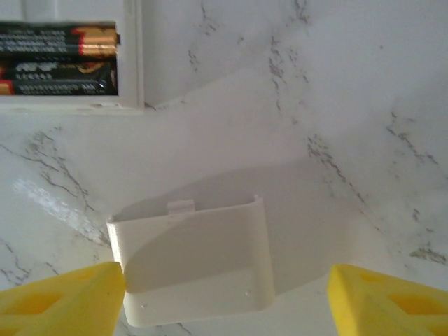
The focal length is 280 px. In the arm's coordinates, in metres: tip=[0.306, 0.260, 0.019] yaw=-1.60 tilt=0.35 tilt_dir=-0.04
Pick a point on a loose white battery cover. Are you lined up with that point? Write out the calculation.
Loose white battery cover: pixel (192, 262)
Going straight down, the gripper lands at: (225, 274)
Error right in the picture ≈ -0.011 m
Error up in the picture ≈ 0.004 m
Picture right, in the arm's axes = (cos(yaw), sin(yaw)) = (cos(-1.60), sin(-1.60)) = (-0.029, -1.000)
Picture up, in the arm's axes = (-sin(yaw), cos(yaw)) = (1.000, -0.029)
Move = error right × picture right + error up × picture up = -0.011 × (-0.029, -1.000) + 0.004 × (1.000, -0.029) = (0.004, 0.011) m
Goal = tip + move = (0.306, 0.260) + (0.004, 0.011) = (0.310, 0.271) m
Distance to move = √(0.004² + 0.011²) = 0.012 m
Lined up (within 0.02 m)? 0.012 < 0.02, so yes
